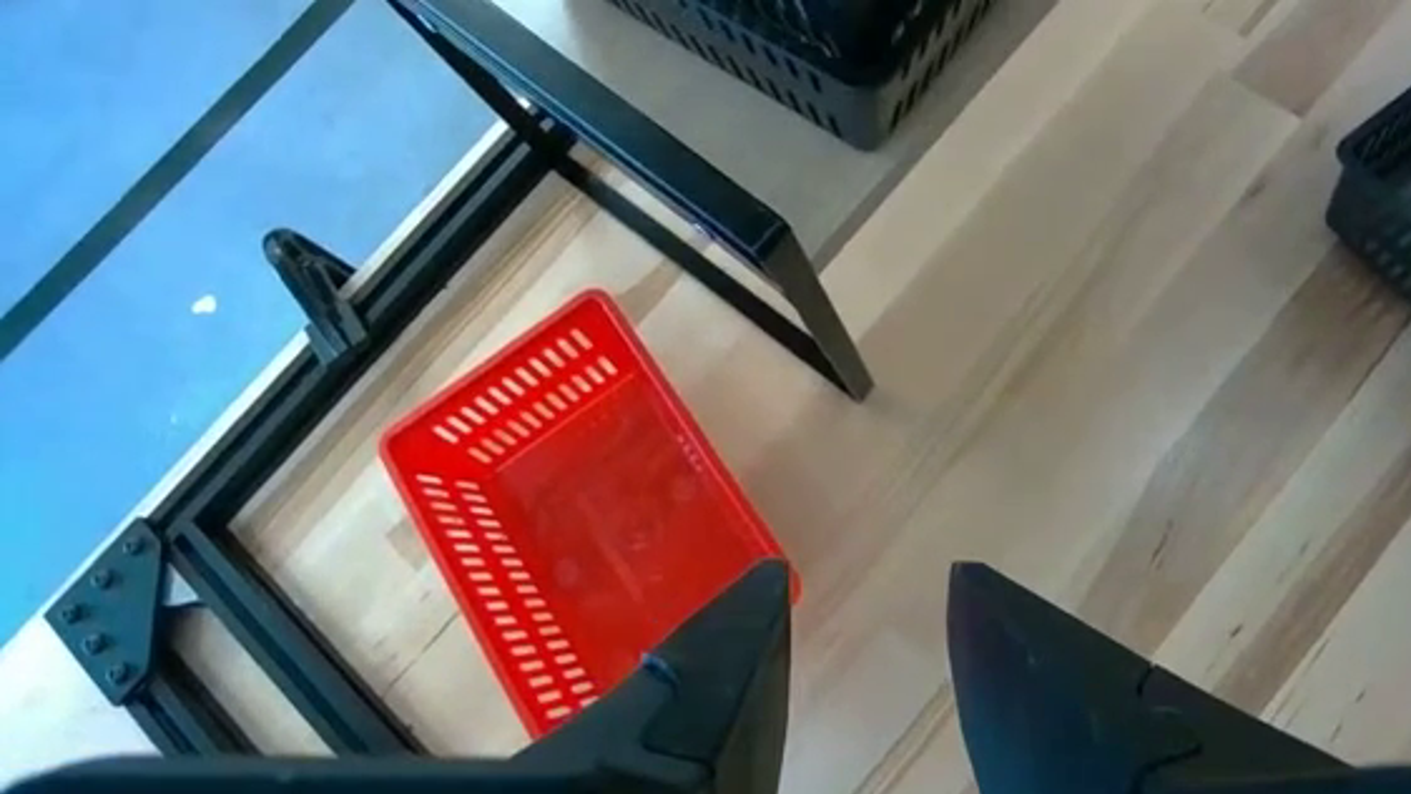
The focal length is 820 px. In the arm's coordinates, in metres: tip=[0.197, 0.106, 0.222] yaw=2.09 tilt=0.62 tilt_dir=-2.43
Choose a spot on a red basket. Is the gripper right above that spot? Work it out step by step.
Red basket: at (576, 513)
Going straight down, the gripper lands at: (916, 650)
Error right in the picture ~ -0.152 m
Error up in the picture ~ 0.061 m
Picture right, in the arm's axes = (cos(yaw), sin(yaw)) = (cos(2.09), sin(2.09)) = (-0.496, 0.868)
Picture up, in the arm's axes = (-sin(yaw), cos(yaw)) = (-0.868, -0.496)
Move = error right * picture right + error up * picture up = -0.152 * (-0.496, 0.868) + 0.061 * (-0.868, -0.496) = (0.022, -0.162) m
New position = tip + move = (0.197, 0.106) + (0.022, -0.162) = (0.219, -0.056) m
Distance to move = sqrt(0.022**2 + (-0.162)**2) = 0.163 m
Lined up (within 0.02 m)? 0.163 >= 0.02, so no
